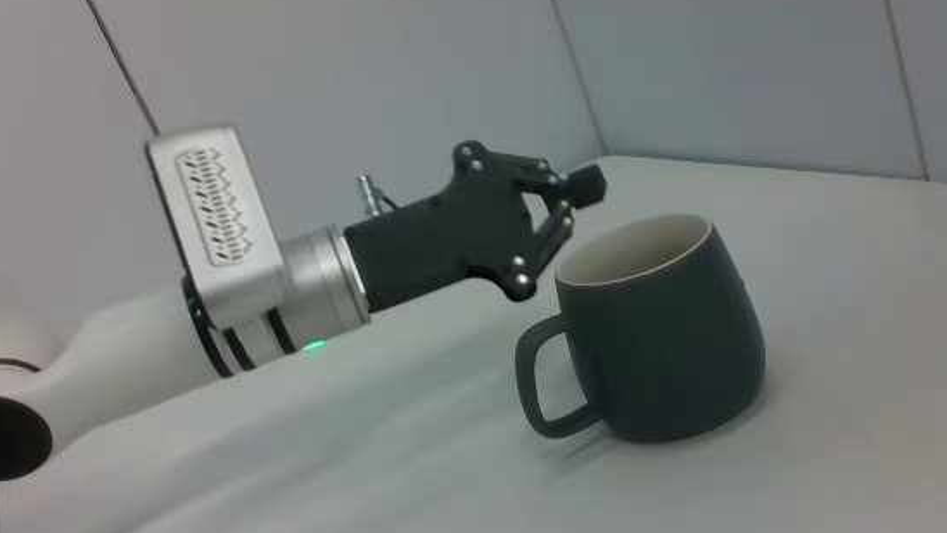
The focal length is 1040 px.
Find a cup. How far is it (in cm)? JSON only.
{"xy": [659, 326], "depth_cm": 47.0}
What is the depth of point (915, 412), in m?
0.45
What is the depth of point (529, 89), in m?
0.96
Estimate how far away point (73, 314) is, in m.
0.85
